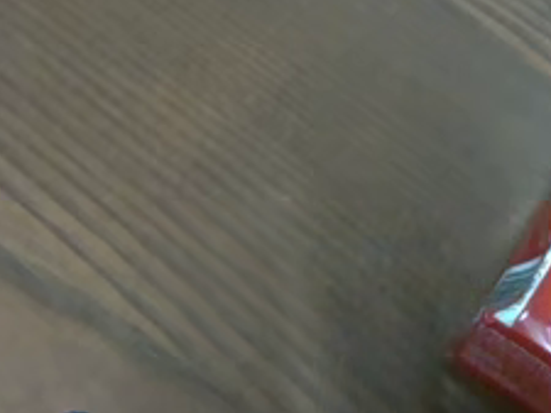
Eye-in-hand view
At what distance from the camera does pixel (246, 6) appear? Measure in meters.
0.311
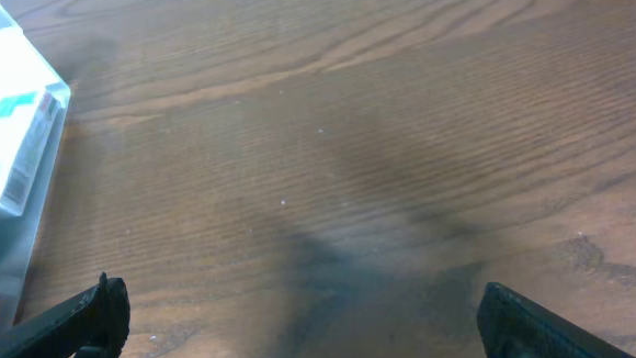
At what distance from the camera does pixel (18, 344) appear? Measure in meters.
0.058
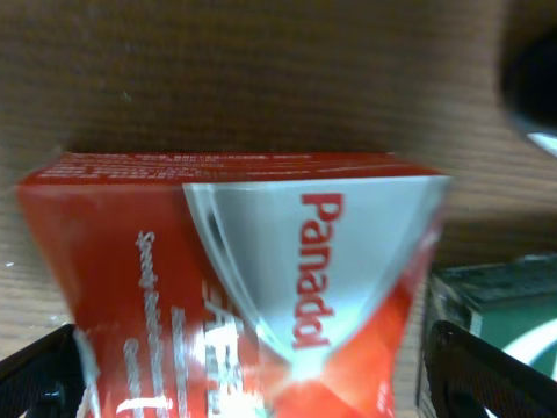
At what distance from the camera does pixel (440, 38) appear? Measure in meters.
0.098
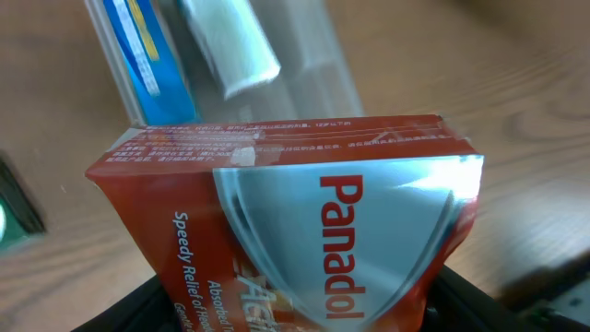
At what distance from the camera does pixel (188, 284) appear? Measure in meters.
0.067
